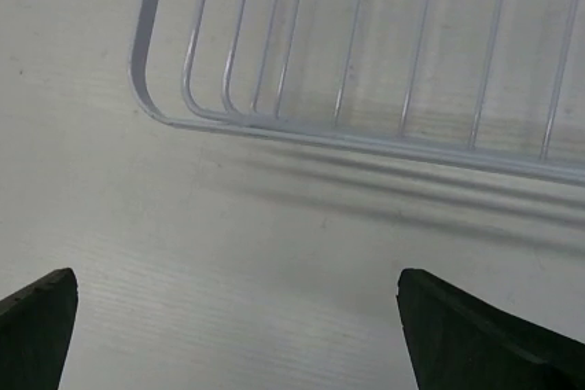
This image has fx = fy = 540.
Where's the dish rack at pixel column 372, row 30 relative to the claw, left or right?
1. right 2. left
1.
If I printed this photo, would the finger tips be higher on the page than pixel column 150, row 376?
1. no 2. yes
2.
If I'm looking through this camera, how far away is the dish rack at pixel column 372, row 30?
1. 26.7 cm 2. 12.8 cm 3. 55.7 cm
1.
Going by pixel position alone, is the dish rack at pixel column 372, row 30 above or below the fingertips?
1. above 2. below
1.
